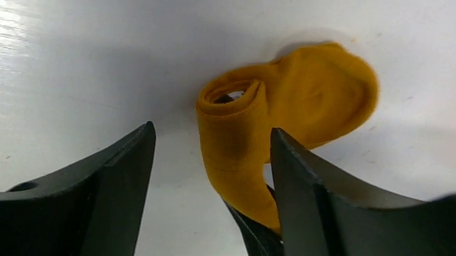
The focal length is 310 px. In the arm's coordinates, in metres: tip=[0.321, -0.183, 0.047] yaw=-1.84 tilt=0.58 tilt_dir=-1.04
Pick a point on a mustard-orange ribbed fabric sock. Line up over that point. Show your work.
Mustard-orange ribbed fabric sock: pixel (315, 93)
Going straight down, the gripper lands at: (197, 111)
Offset right in the image ≈ 0.083 m
Offset up in the image ≈ -0.007 m (as if seen from straight overhead; perspective puts the point's pixel above the landing spot)
Image right, in the arm's axes = (cos(yaw), sin(yaw)) = (cos(-1.84), sin(-1.84)) = (-0.266, -0.964)
Image up, in the arm's axes = (-sin(yaw), cos(yaw)) = (0.964, -0.266)
Move = offset right * image right + offset up * image up = 0.083 * (-0.266, -0.964) + (-0.007) * (0.964, -0.266) = (-0.029, -0.078) m
Target = tip + move = (0.321, -0.183) + (-0.029, -0.078) = (0.292, -0.261) m
Distance to move = sqrt((-0.029)^2 + (-0.078)^2) = 0.083 m
Already lined up (within 0.02 m)? 0.083 >= 0.02, so no
